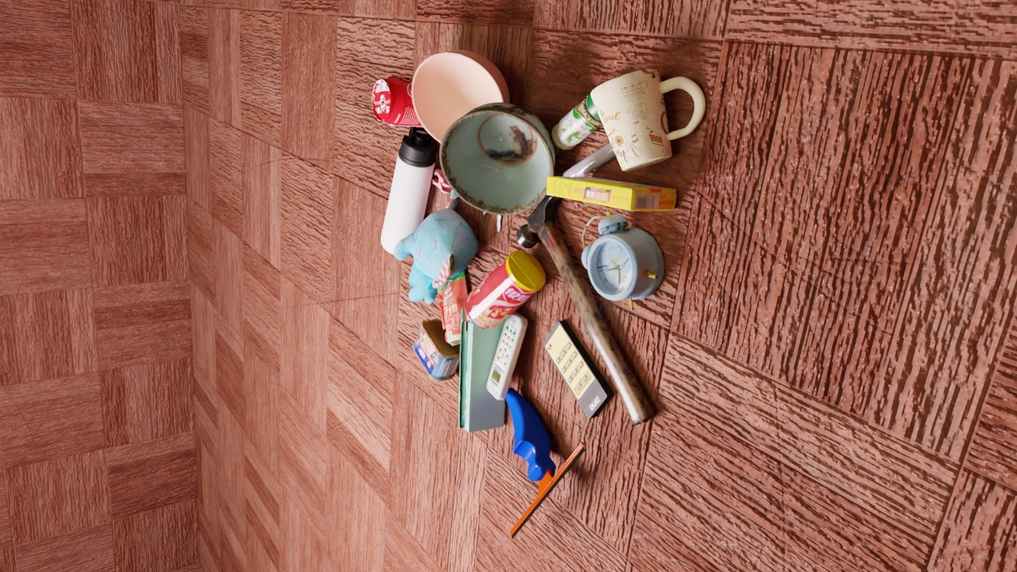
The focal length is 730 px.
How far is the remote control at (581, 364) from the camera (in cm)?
101.6
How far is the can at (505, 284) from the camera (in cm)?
107.6
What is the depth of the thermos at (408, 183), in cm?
129.1
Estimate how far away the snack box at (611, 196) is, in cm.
88.4
